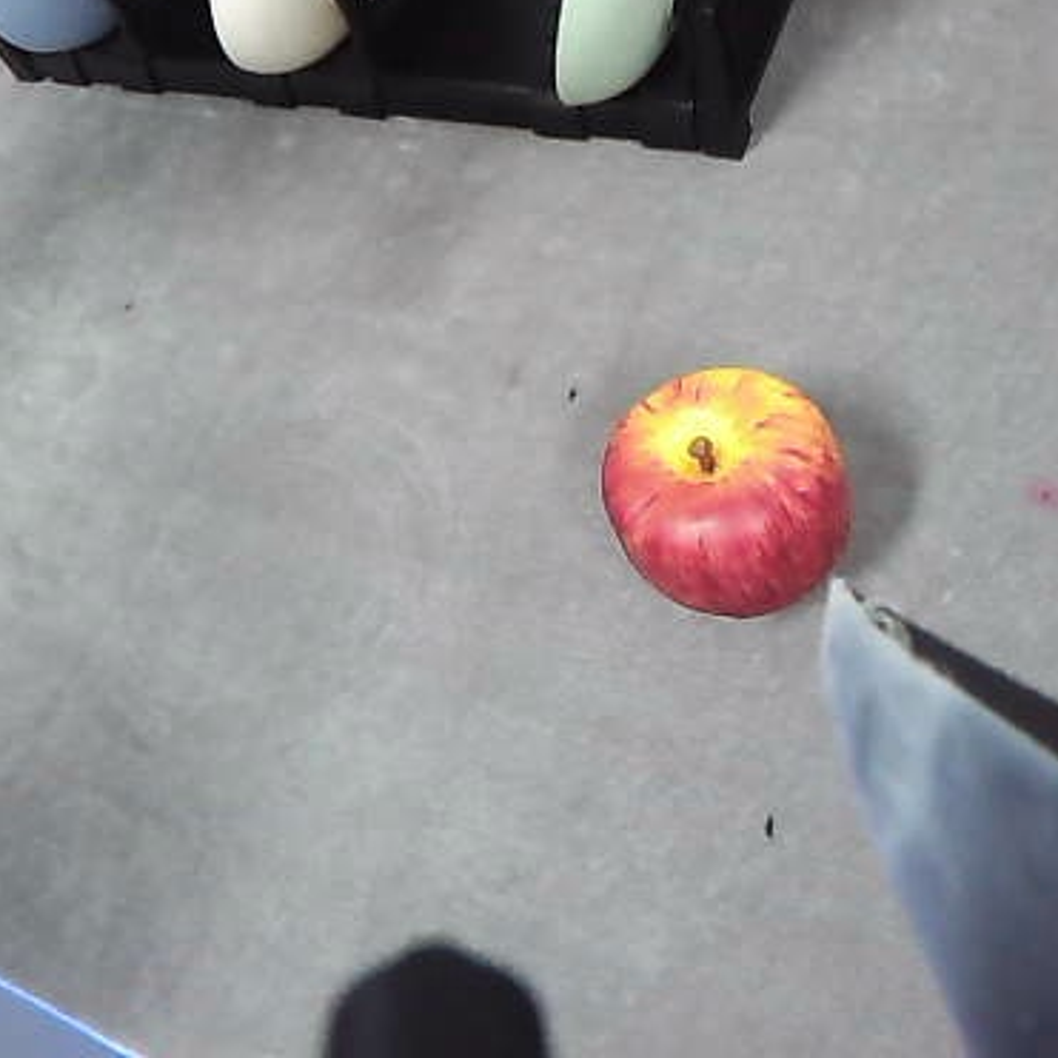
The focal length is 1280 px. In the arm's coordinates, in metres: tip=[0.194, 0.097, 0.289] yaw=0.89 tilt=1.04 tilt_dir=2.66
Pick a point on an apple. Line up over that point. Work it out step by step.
Apple: at (725, 486)
Spot straight below the gripper: (732, 1056)
Error right in the picture ≈ 0.023 m
Error up in the picture ≈ 0.133 m
Picture right, in the arm's axes = (cos(yaw), sin(yaw)) = (cos(0.89), sin(0.89)) = (0.629, 0.777)
Picture up, in the arm's axes = (-sin(yaw), cos(yaw)) = (-0.777, 0.629)
Move = error right × picture right + error up × picture up = 0.023 × (0.629, 0.777) + 0.133 × (-0.777, 0.629) = (-0.089, 0.102) m
Goal = tip + move = (0.194, 0.097) + (-0.089, 0.102) = (0.105, 0.199) m
Length of the move = √((-0.089)² + 0.102²) = 0.135 m
Lined up before the move (within 0.02 m)? 0.135 ≥ 0.02, so no
